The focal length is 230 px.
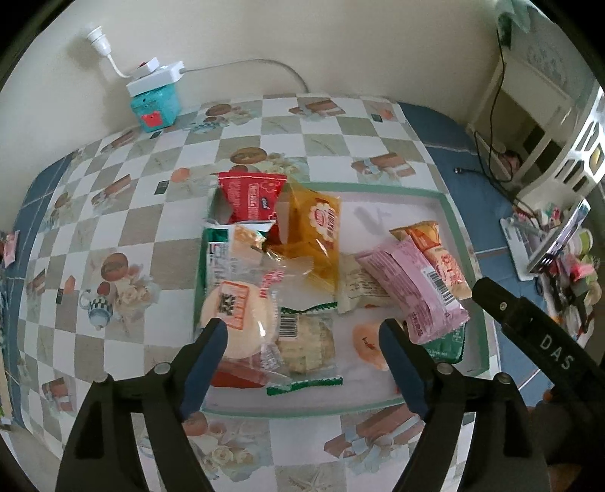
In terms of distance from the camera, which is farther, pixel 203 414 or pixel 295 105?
pixel 295 105

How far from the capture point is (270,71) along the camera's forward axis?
0.348 metres

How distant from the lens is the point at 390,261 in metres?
0.192

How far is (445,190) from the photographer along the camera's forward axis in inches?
12.02

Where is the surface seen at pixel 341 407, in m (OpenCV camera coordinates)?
(0.038, 0.138, 0.186)

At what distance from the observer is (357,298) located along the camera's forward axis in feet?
0.694

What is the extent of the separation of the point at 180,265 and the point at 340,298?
0.178 metres

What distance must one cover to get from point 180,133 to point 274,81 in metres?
0.217

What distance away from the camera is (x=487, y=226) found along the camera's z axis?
0.285 metres

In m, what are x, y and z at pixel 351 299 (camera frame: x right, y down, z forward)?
(0.047, 0.037, 0.213)

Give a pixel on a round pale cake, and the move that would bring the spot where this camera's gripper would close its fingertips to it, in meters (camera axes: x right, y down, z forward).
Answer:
(238,314), offset (-0.041, 0.000, 0.014)

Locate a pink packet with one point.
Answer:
[408, 280]

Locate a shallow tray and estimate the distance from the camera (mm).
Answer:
(378, 187), 262 mm

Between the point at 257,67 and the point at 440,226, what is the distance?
0.437 metres

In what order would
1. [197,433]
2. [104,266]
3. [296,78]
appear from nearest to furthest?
[197,433] < [104,266] < [296,78]

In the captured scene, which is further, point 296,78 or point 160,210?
point 296,78

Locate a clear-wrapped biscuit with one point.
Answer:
(306, 340)

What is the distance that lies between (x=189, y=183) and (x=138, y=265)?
0.435 ft

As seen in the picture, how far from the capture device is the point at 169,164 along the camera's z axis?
0.304m

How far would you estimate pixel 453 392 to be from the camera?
0.056 metres

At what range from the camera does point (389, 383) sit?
0.638 ft

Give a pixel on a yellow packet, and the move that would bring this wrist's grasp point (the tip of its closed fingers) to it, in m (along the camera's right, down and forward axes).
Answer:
[313, 235], offset (0.011, -0.057, 0.071)

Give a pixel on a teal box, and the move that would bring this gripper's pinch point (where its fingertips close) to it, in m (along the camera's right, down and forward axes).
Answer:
[155,101], offset (-0.266, -0.323, 0.155)
